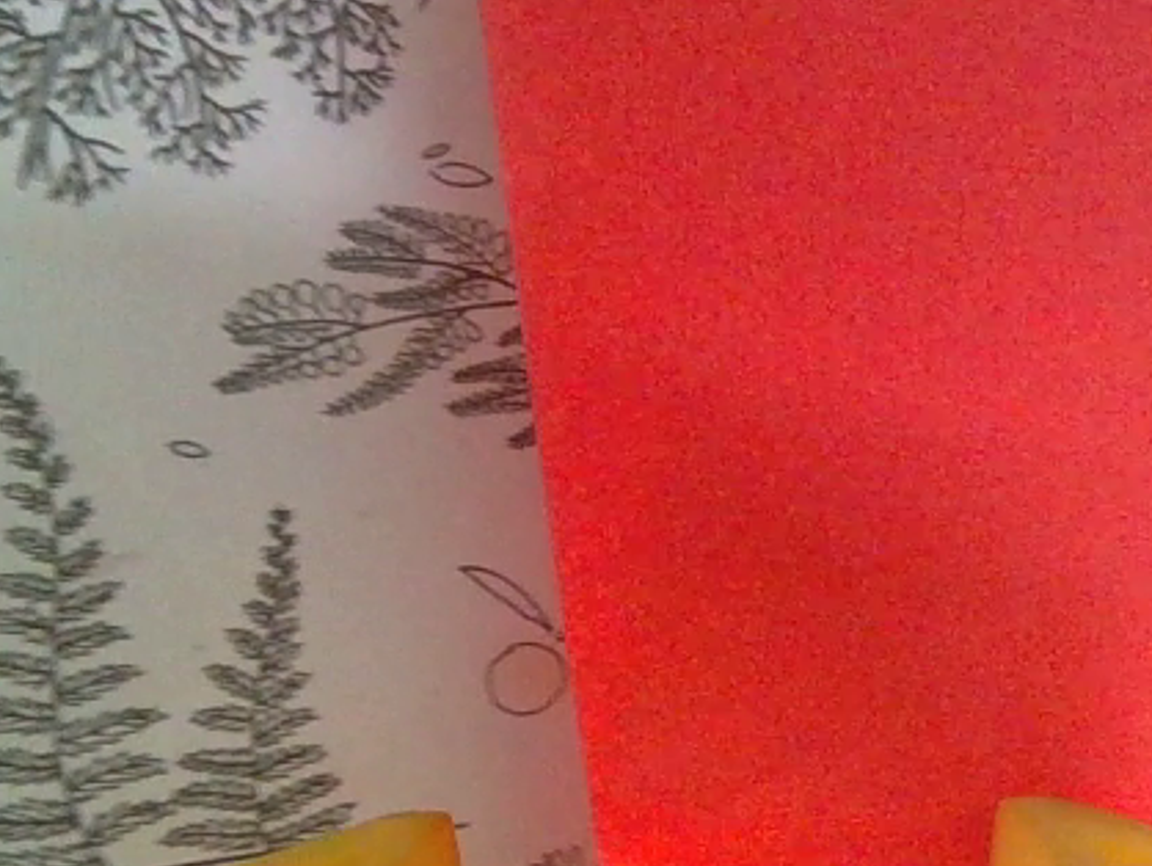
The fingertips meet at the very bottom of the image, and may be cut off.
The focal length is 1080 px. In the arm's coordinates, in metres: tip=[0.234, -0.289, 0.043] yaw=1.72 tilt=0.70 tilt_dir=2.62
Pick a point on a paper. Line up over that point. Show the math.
Paper: at (186, 588)
Going straight down, the gripper lands at: (614, 802)
Error right in the image ≈ -0.043 m
Error up in the image ≈ 0.025 m
Image right, in the arm's axes = (cos(yaw), sin(yaw)) = (cos(1.72), sin(1.72)) = (-0.149, 0.989)
Image up, in the arm's axes = (-sin(yaw), cos(yaw)) = (-0.989, -0.149)
Move = error right · image right + error up · image up = -0.043 · (-0.149, 0.989) + 0.025 · (-0.989, -0.149) = (-0.018, -0.046) m
Goal = tip + move = (0.234, -0.289) + (-0.018, -0.046) = (0.216, -0.335) m
Length of the move = √((-0.018)² + (-0.046)²) = 0.049 m
Lined up before moving (within 0.02 m)? 0.049 ≥ 0.02, so no
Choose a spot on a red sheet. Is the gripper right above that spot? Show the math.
Red sheet: at (1048, 219)
Going straight down, the gripper lands at: (614, 802)
Error right in the image ≈ 0.044 m
Error up in the image ≈ 0.064 m
Image right, in the arm's axes = (cos(yaw), sin(yaw)) = (cos(1.72), sin(1.72)) = (-0.149, 0.989)
Image up, in the arm's axes = (-sin(yaw), cos(yaw)) = (-0.989, -0.149)
Move = error right · image right + error up · image up = 0.044 · (-0.149, 0.989) + 0.064 · (-0.989, -0.149) = (-0.070, 0.034) m
Goal = tip + move = (0.234, -0.289) + (-0.070, 0.034) = (0.164, -0.255) m
Length of the move = √((-0.070)² + 0.034²) = 0.078 m
Lined up (within 0.02 m)? 0.078 ≥ 0.02, so no
